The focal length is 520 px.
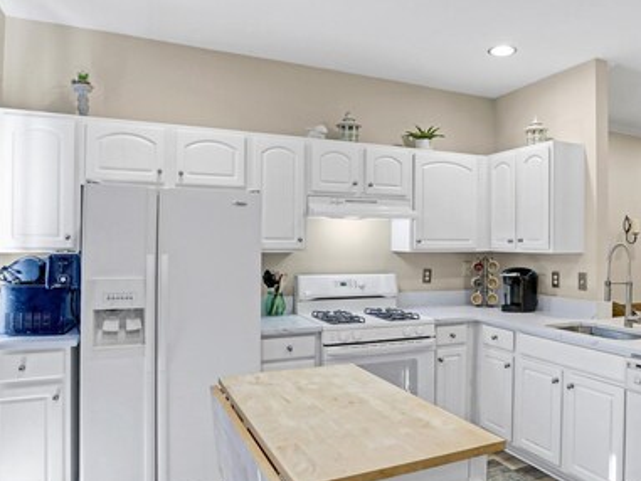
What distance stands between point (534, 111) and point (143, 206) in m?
2.99

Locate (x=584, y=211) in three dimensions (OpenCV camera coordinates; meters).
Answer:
(1.89, -0.21, 3.44)

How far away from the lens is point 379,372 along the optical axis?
11.0 ft

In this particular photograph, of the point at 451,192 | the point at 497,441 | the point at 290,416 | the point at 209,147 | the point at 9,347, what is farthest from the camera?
the point at 451,192

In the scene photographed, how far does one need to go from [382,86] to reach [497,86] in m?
0.97

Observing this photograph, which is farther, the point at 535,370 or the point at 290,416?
the point at 535,370

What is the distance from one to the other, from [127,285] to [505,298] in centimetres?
267

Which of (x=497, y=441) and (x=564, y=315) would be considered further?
(x=564, y=315)

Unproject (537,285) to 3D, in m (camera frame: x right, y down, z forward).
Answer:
(1.72, 0.35, 3.86)

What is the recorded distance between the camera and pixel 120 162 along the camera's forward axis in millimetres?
3252

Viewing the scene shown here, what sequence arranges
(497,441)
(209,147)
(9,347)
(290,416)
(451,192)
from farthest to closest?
(451,192)
(209,147)
(9,347)
(290,416)
(497,441)

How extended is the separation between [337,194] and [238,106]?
3.14 ft

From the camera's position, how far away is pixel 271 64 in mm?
3919

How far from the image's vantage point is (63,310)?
309 centimetres

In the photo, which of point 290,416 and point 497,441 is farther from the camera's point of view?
point 290,416

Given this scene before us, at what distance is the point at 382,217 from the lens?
375 cm

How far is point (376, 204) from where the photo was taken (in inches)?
147

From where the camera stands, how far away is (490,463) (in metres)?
3.32

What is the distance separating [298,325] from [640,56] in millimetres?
2958

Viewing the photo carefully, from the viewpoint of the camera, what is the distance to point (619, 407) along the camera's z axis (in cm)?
252

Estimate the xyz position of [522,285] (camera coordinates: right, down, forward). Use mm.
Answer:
(1560, 344, 3783)

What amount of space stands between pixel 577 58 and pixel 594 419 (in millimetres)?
2417

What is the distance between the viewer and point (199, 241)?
2.96m
